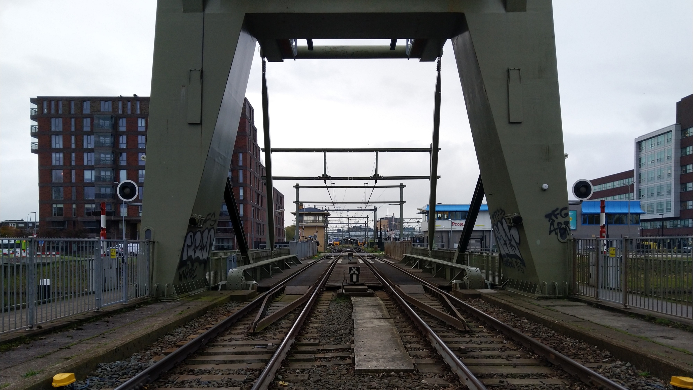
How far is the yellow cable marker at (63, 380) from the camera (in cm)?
482.0
